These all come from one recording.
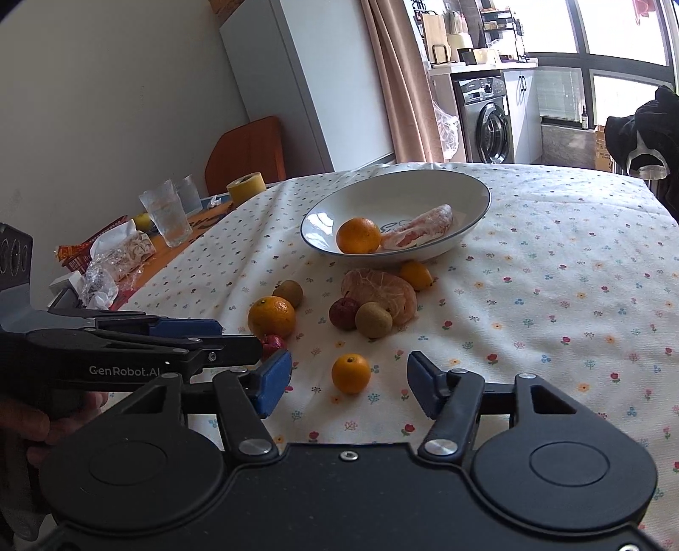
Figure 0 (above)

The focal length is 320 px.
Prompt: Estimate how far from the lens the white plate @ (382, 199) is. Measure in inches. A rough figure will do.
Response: ~16 inches

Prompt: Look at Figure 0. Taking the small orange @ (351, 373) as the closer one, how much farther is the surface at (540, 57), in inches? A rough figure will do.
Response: ~62 inches

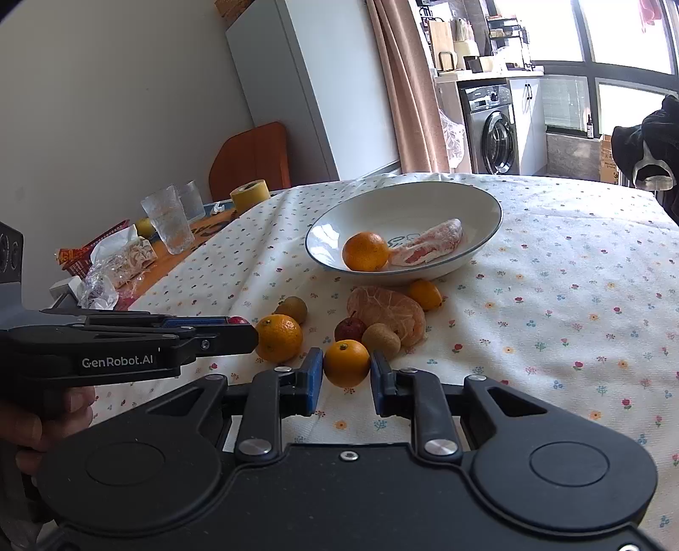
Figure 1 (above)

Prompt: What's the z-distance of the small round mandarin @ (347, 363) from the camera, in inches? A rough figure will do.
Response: ~5 inches

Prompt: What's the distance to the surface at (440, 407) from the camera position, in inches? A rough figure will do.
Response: ~3 inches

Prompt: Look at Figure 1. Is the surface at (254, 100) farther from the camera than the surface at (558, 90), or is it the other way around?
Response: the surface at (558, 90)

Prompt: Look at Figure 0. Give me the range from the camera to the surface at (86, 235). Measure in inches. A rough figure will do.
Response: ~39 inches

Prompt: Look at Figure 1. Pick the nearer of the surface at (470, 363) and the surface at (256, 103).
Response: the surface at (470, 363)

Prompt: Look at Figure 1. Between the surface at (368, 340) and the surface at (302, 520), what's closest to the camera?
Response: the surface at (302, 520)

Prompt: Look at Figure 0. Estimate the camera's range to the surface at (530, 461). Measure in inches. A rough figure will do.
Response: ~2 inches

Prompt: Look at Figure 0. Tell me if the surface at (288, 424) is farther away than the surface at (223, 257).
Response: no

